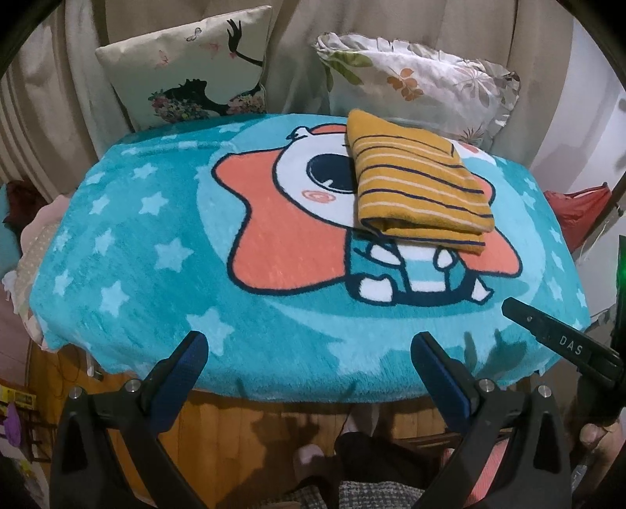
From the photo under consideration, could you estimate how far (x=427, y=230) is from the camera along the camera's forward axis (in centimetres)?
27.9

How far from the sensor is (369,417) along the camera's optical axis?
774mm

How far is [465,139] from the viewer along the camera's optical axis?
0.461 meters

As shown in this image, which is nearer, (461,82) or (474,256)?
(474,256)

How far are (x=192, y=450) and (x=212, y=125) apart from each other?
112.7cm

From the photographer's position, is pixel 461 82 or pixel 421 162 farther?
pixel 461 82

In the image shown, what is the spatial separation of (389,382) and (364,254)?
14.8cm

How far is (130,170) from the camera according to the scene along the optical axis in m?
0.358

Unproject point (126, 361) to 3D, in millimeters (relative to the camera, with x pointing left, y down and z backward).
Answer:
(236, 127, -223)

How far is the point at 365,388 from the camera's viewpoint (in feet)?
0.713

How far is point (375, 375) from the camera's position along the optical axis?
0.213 meters

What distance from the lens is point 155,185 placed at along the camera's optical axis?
336 mm

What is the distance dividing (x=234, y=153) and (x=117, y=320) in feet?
1.056

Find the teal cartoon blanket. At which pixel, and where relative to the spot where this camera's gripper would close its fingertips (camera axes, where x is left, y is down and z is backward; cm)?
(156, 235), offset (21.4, -7.3, -15.4)

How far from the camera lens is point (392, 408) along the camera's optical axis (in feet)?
2.722

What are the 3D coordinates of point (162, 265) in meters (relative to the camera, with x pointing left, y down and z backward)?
(0.187, 0.003, -0.262)

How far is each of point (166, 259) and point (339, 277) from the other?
21.5 cm
